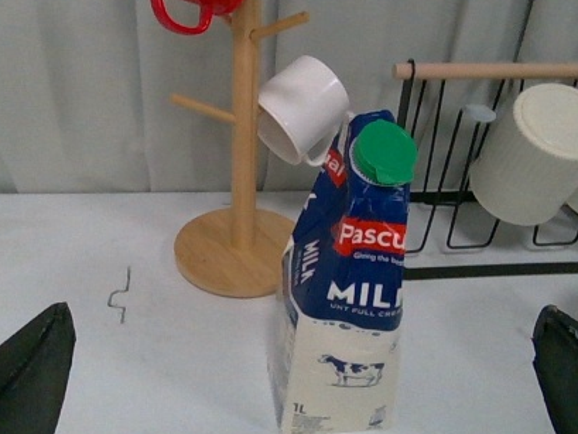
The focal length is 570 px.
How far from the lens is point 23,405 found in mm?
80

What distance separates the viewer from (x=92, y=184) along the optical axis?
59.7 cm

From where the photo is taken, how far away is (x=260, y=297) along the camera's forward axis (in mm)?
488

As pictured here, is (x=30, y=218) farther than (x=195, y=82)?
Yes

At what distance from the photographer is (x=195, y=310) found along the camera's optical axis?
18.60 inches

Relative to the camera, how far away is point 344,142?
0.327 m

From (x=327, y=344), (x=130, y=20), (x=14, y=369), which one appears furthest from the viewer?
(x=130, y=20)

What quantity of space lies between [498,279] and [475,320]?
66 mm

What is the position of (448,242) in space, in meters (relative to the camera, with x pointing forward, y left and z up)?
(0.535, -0.146, -0.023)

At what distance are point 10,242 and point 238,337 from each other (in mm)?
252

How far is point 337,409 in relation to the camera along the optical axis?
0.360 m

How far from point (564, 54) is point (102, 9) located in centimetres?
43.8

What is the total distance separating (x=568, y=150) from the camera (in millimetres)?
426

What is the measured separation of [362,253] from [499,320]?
0.252 metres

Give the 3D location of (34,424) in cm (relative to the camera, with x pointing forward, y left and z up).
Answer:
(8.4, 3.9, -3.2)

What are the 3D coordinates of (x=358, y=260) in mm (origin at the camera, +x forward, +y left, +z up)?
(289, -34, -22)

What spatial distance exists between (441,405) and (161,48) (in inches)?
14.50

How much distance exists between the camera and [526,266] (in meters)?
0.537

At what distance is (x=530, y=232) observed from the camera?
1.928ft

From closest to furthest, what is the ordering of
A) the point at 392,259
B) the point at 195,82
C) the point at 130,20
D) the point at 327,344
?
the point at 392,259
the point at 327,344
the point at 130,20
the point at 195,82

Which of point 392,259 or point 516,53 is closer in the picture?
point 392,259

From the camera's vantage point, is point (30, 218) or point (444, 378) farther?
point (30, 218)

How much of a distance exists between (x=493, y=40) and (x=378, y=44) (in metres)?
0.114
